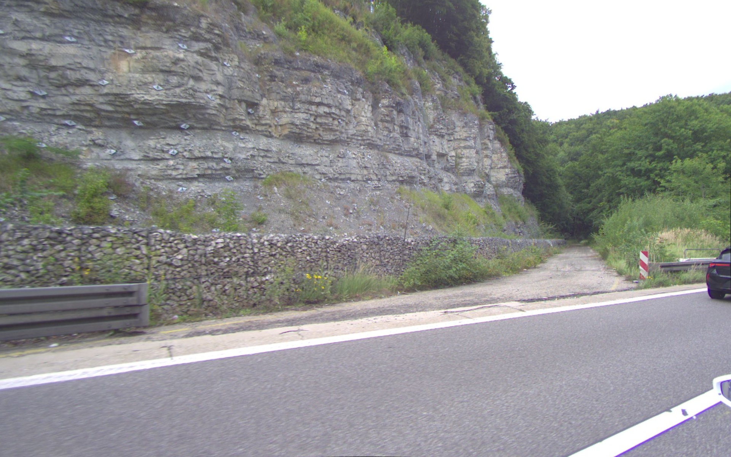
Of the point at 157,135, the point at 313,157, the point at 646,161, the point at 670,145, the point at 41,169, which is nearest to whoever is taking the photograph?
the point at 41,169

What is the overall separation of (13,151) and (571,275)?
20226mm

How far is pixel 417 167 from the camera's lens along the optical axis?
2766cm

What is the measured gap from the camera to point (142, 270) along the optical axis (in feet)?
22.3

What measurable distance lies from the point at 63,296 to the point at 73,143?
10.6 m

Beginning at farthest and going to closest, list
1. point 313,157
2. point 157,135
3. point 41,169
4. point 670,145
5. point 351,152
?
point 670,145 > point 351,152 > point 313,157 > point 157,135 > point 41,169

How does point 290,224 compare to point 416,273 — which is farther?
point 290,224

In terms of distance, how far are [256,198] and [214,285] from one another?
8661mm

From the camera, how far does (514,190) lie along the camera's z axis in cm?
6352

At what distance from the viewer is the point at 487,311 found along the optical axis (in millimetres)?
7624

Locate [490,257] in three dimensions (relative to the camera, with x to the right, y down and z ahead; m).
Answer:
(4.92, 1.02, 15.09)

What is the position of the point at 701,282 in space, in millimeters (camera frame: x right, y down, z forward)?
(7881, 1175, 8871)

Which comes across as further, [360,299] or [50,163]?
[50,163]

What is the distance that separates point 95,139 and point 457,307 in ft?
45.1

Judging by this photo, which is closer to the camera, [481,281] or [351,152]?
[481,281]

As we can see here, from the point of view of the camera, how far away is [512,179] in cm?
6012

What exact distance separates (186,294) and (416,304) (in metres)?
4.81

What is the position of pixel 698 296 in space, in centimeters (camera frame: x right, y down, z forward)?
(823, 156, 933)

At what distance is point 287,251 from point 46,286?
14.4 feet

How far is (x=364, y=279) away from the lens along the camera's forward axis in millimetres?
9937

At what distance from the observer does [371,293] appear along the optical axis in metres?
9.95

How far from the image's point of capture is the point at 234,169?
1605cm

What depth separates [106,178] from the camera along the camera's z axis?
12675mm
